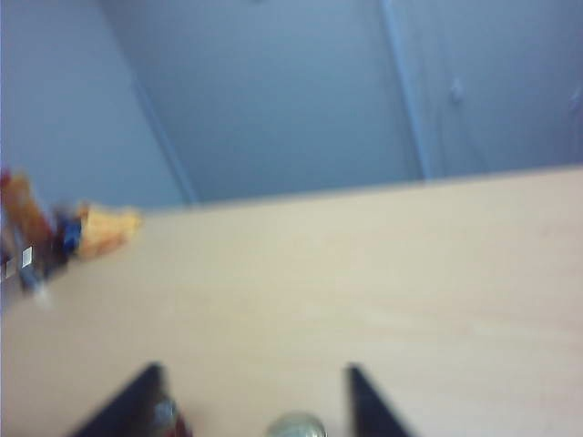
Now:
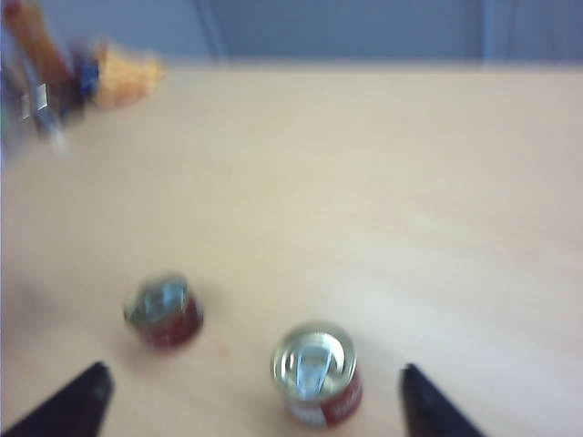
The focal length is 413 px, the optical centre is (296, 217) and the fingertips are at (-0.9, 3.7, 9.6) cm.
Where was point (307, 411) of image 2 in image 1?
out of view
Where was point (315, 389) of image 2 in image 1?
out of view
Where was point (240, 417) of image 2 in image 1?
out of view
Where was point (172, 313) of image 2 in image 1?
[164, 429]
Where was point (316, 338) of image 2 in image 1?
[292, 430]
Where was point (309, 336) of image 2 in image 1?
[286, 430]
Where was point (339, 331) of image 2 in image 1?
[309, 417]
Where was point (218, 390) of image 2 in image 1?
out of view
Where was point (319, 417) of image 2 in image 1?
out of view
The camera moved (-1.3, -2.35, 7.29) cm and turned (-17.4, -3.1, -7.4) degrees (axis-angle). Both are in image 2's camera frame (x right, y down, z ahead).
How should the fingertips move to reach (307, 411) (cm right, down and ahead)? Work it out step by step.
Match in image 1: out of view, so can't triangulate
Depth by eye ≈ 25.6 cm
Right of the camera = (x - centre x) × depth / focal length = (307 - 296) × 25.6 / 413 = 0.7 cm
Down from the camera = (y - centre y) × depth / focal length = (411 - 217) × 25.6 / 413 = 12.0 cm
From the fingertips = (right, down, depth) - fingertips = (0.7, 12.0, 25.6) - (-0.9, 3.7, 9.6) = (1.6, 8.3, 16.0) cm
Between the fingers? no
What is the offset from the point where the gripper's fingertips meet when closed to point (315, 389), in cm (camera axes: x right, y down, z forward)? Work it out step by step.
Match in image 1: out of view, so can't triangulate
Depth by eye ≈ 25.2 cm
Right of the camera = (x - centre x) × depth / focal length = (315 - 296) × 25.2 / 413 = 1.2 cm
Down from the camera = (y - centre y) × depth / focal length = (389 - 217) × 25.2 / 413 = 10.5 cm
From the fingertips = (right, down, depth) - fingertips = (1.2, 10.5, 25.2) - (-0.9, 3.7, 9.6) = (2.1, 6.8, 15.6) cm
Between the fingers? no
